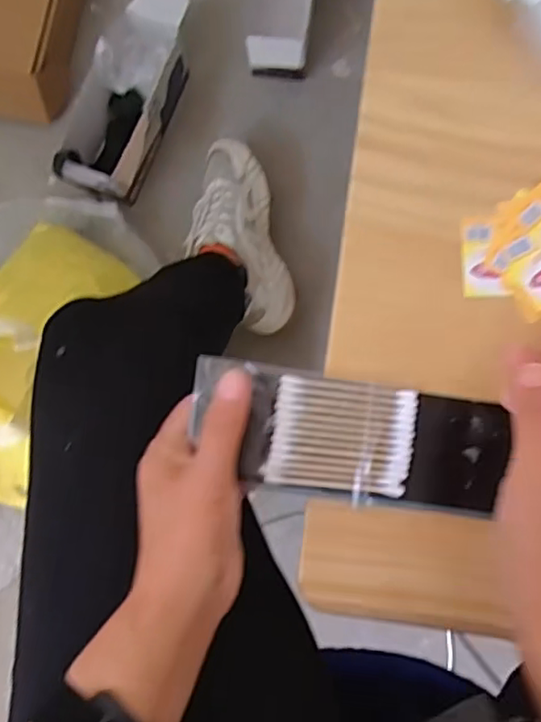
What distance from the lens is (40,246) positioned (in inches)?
28.72

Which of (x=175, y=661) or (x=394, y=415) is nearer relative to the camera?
(x=175, y=661)

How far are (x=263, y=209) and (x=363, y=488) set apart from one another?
56.6 centimetres

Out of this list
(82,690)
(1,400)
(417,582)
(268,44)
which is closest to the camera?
(82,690)

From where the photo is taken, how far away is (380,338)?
1.095ft

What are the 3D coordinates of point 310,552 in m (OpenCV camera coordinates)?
(0.021, 0.097, 0.319)

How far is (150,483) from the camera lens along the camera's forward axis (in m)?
0.32

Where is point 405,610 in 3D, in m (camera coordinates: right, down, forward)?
(0.066, 0.121, 0.306)

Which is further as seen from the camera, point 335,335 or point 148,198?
point 148,198

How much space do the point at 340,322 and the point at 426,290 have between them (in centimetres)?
5.0

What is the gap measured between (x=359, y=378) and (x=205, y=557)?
119mm

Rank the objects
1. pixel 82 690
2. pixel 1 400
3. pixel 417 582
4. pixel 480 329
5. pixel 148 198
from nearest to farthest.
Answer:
pixel 82 690 < pixel 417 582 < pixel 480 329 < pixel 1 400 < pixel 148 198

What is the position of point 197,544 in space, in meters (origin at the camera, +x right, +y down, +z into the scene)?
(-0.034, 0.086, 0.293)

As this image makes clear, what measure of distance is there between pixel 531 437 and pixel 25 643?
0.30 m

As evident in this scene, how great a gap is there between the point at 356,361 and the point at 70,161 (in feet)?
1.97

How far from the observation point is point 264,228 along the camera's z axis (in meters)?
0.82

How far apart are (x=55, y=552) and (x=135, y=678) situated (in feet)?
0.51

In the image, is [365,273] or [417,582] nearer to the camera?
[417,582]

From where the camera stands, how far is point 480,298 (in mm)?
336

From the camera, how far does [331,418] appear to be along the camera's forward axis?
0.33m

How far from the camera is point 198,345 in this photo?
0.64m

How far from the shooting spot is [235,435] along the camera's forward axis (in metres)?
0.31

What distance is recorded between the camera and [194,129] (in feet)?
3.05
